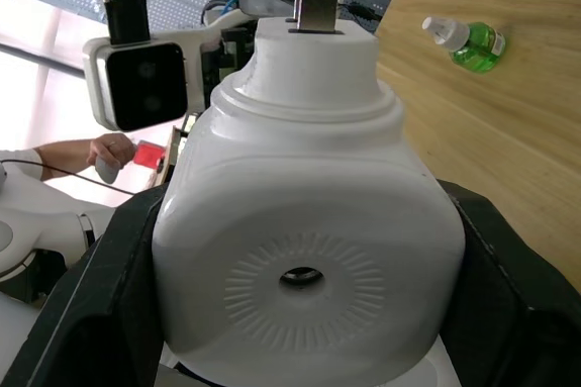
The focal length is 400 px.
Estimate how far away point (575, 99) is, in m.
0.309
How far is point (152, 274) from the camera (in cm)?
7.2
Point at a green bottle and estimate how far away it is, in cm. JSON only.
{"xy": [474, 45], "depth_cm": 39.5}
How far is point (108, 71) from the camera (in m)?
0.185
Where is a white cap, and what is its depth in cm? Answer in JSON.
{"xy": [450, 33], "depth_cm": 39.6}
